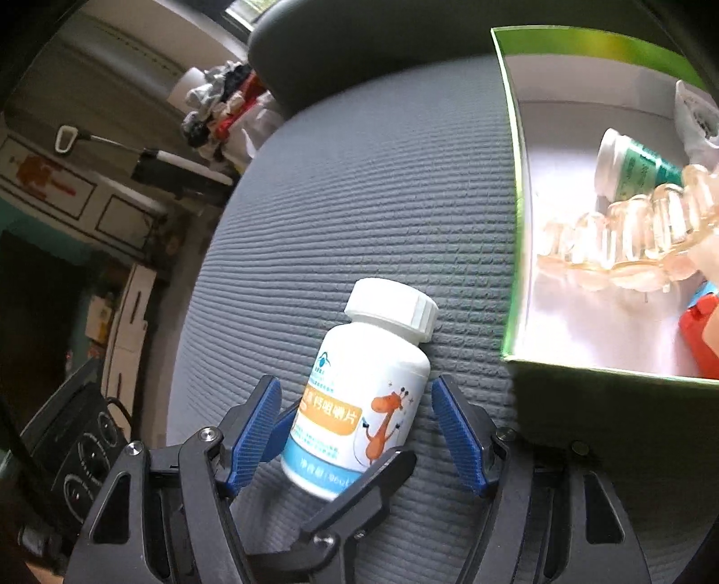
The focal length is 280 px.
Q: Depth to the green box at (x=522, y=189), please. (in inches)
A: approximately 2.6 in
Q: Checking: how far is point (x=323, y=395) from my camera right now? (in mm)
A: approximately 104 mm
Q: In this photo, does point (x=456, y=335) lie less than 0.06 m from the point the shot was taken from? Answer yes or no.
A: no
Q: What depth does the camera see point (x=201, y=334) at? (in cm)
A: approximately 27.8 cm
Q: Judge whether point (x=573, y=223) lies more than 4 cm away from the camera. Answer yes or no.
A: yes
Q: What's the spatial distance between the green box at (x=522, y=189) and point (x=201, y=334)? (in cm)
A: approximately 31.6 cm
